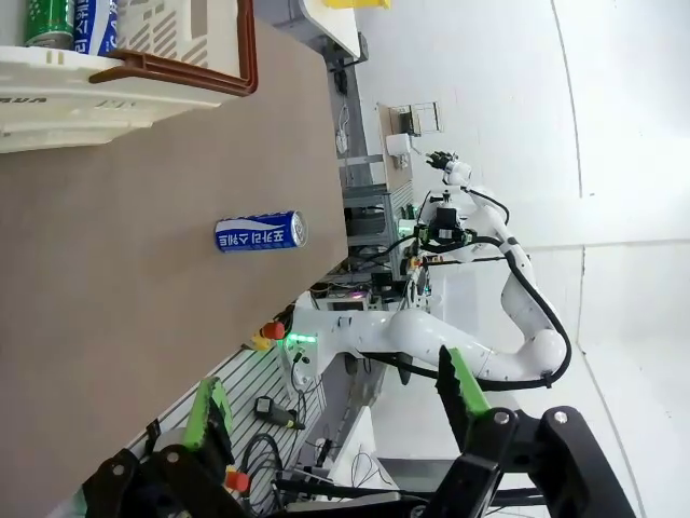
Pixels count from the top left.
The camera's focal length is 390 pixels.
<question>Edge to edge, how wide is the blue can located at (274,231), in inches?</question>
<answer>My estimate is 1.9 in.</answer>
